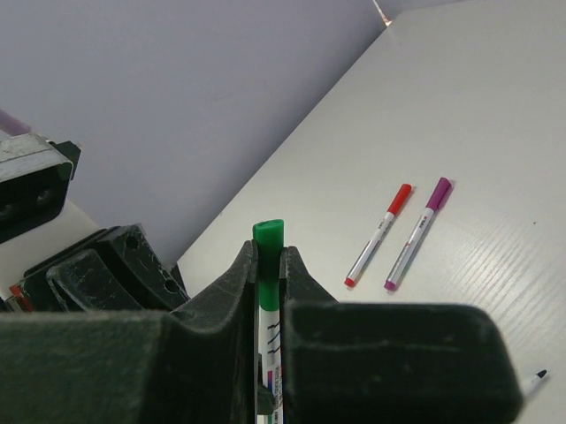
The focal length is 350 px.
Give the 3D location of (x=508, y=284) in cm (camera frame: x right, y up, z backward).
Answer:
(18.5, -6.4, -29.0)

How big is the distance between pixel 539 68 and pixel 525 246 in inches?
9.42

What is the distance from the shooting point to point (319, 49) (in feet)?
2.408

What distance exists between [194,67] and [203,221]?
313mm

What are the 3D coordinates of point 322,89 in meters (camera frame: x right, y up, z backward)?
(0.072, 0.266, -0.770)

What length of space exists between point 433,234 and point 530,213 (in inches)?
3.45

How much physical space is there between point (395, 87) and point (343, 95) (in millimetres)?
120

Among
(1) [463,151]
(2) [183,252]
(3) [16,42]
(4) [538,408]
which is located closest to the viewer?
(4) [538,408]

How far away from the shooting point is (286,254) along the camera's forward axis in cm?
12.8

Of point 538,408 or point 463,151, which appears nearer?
point 538,408

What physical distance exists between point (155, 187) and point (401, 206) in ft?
1.607

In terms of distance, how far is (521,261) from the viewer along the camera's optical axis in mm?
295

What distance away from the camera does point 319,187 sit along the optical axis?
543 mm

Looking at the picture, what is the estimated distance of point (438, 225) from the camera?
368 mm

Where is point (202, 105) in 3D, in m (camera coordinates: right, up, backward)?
(-0.169, 0.202, -0.674)

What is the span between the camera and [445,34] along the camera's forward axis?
56.6cm

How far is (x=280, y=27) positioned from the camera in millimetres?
684

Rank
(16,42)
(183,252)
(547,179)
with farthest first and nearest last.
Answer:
(183,252) > (16,42) > (547,179)

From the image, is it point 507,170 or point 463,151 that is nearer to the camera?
point 507,170

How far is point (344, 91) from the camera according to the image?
0.676 m

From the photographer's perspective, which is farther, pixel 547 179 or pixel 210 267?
pixel 210 267

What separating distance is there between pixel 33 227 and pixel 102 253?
0.034 metres

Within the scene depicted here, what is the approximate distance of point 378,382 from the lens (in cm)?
3.3
